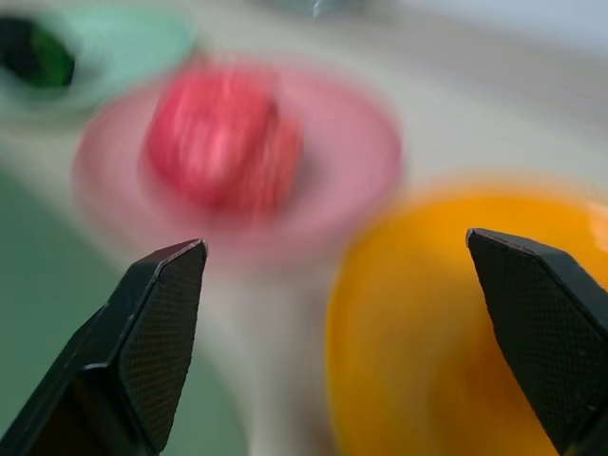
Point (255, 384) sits 15.2cm from the camera.
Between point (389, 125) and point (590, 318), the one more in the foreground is point (590, 318).
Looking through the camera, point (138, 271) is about 7.3cm away.
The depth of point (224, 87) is 19.8cm.
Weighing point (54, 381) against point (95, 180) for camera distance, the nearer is point (54, 381).
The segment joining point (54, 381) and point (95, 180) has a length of 19.5cm.
